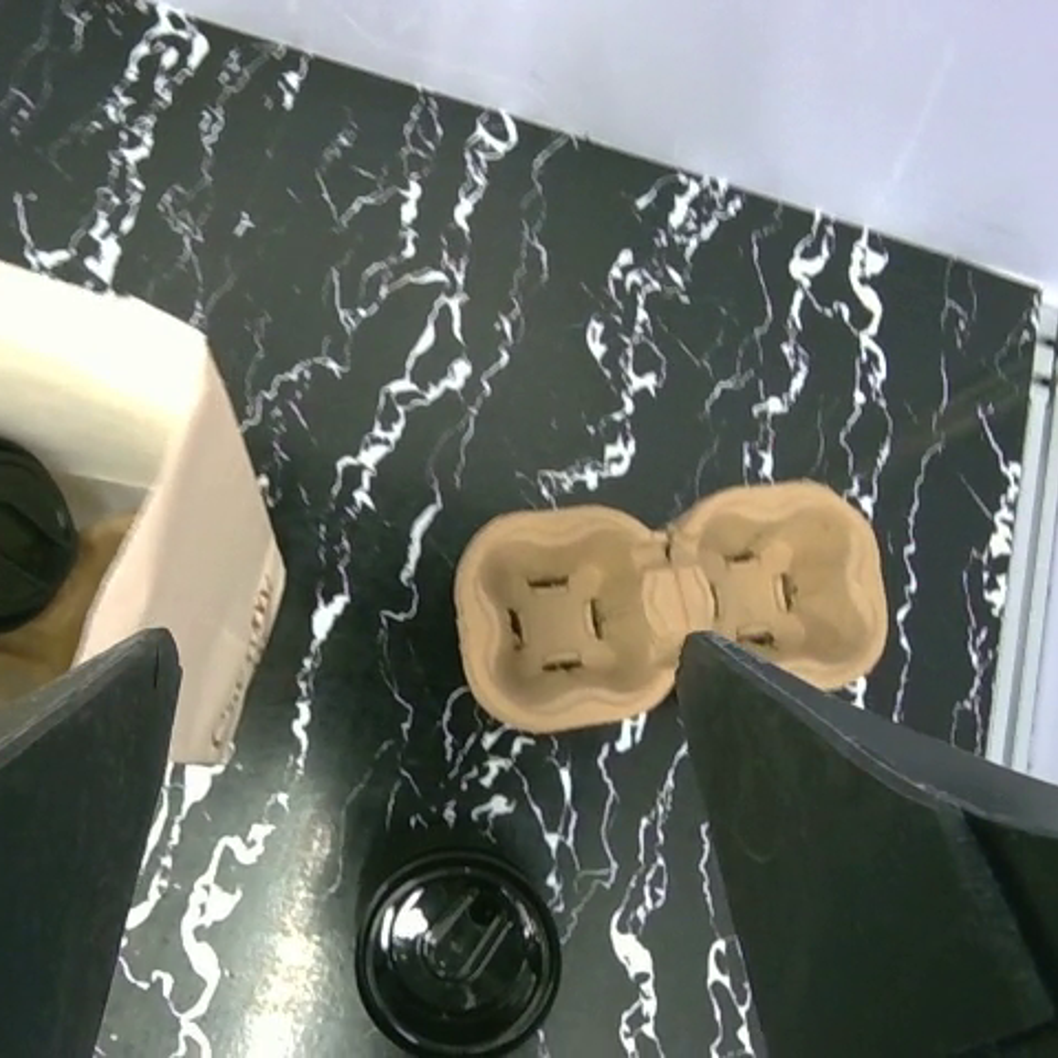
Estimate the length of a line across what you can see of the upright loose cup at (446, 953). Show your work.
Real size ≈ 8.8 cm
Edges: (355, 953), (560, 953)
Apparent size = 560 − 355 = 205 px
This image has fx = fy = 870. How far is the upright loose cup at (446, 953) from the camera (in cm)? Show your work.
Depth = focal length × real size / apparent size = 870 × 8.8 / 205 = 37.3 cm
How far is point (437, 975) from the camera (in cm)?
38.1
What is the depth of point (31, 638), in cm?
41.7
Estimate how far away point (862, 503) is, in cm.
52.0
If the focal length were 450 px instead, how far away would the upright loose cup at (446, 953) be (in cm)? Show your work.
Depth = focal length × real size / apparent size = 450 × 8.8 / 205 = 19.3 cm
